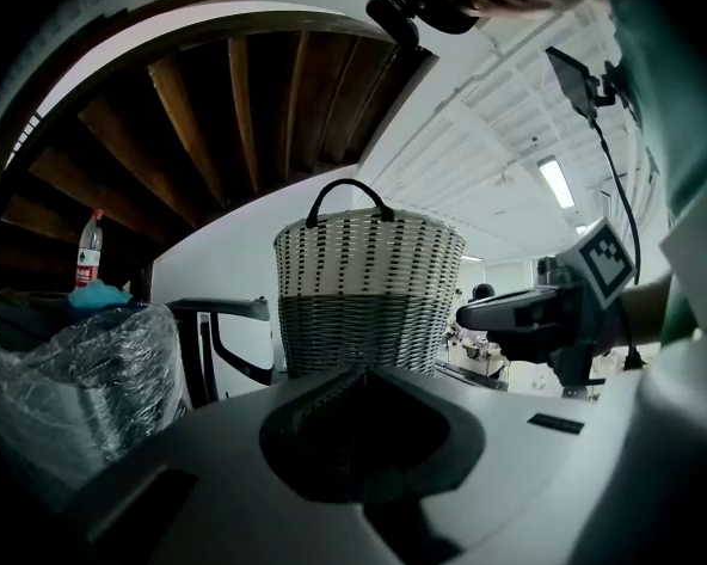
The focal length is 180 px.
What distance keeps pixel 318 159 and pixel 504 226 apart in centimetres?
367.9

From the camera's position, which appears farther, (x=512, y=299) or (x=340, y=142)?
(x=340, y=142)

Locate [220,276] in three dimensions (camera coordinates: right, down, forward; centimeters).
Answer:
(-110.5, -4.2, 132.6)

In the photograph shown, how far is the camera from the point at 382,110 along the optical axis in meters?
1.108

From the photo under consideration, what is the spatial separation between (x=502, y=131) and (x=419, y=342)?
7.059ft

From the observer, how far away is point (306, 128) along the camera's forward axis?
3.411 ft

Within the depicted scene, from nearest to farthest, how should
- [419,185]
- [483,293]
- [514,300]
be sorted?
[514,300], [483,293], [419,185]

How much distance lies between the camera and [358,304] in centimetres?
27.2

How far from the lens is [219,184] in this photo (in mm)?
1069

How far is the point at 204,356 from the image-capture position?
79.7 cm

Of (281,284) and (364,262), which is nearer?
(364,262)

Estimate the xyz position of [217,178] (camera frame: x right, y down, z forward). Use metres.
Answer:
(-0.984, -0.732, 1.022)

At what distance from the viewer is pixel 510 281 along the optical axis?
14.981 feet

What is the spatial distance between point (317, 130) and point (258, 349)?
60.25 inches

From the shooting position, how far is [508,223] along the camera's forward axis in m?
2.777

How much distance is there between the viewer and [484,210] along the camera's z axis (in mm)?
2518

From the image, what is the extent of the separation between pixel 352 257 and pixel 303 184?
1.647 metres

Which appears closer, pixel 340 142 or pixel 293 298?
pixel 293 298

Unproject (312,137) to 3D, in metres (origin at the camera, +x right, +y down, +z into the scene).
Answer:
(-0.328, -1.095, 1.135)

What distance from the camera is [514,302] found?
5.34 inches

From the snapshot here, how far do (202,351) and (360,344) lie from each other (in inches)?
40.01

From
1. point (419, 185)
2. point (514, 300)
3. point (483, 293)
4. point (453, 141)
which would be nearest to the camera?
point (514, 300)

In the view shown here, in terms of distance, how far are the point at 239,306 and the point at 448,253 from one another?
1.072 metres
